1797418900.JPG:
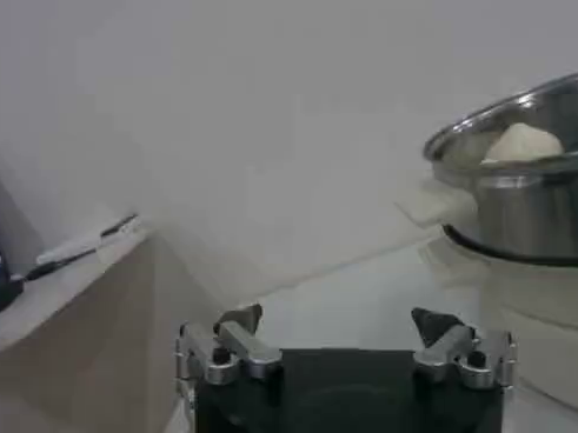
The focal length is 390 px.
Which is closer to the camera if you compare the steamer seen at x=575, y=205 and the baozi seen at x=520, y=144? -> the steamer
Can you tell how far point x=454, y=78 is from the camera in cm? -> 60.3 centimeters
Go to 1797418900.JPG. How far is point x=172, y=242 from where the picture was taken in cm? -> 76.8 centimeters
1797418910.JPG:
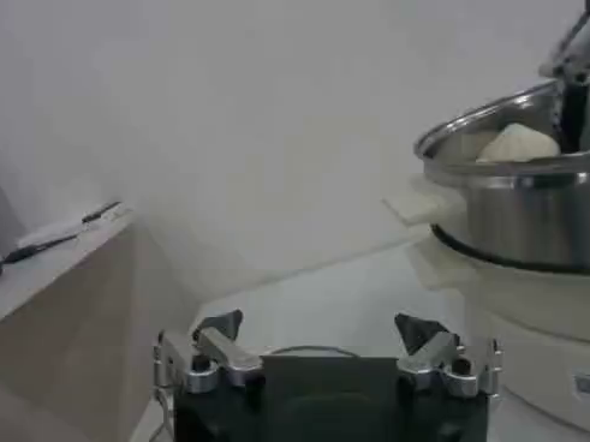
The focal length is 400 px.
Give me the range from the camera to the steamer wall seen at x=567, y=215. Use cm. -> 21.5 centimeters
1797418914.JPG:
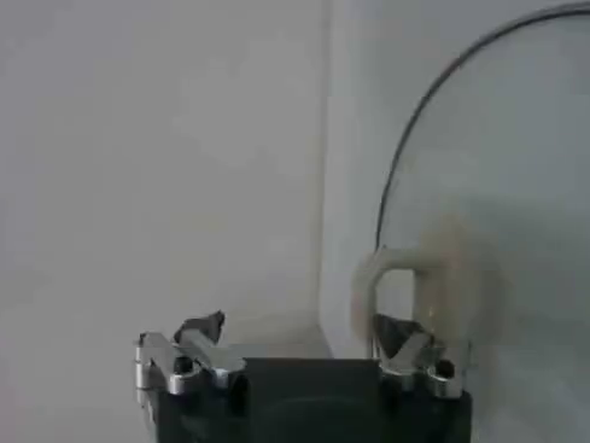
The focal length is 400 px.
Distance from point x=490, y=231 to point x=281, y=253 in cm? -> 39.7 centimeters
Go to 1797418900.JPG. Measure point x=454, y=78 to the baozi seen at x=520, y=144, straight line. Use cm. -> 27.1 centimeters
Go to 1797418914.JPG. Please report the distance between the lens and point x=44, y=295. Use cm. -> 55.1 centimeters
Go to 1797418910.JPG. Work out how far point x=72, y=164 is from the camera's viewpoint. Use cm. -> 72.1 centimeters
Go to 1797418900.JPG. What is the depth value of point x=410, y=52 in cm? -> 60.1 centimeters
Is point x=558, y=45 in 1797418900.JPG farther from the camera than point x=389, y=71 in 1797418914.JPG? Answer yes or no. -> yes
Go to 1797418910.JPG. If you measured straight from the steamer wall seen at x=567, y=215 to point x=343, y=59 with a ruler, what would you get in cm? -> 48.1 centimeters
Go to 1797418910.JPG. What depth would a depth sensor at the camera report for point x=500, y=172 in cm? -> 23.5 centimeters
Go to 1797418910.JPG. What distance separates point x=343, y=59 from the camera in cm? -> 61.8 centimeters
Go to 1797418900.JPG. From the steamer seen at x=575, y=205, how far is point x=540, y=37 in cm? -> 50.4 centimeters
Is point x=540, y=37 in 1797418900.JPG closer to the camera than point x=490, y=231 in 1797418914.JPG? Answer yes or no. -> no
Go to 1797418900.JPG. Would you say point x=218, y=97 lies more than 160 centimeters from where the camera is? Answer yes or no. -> no
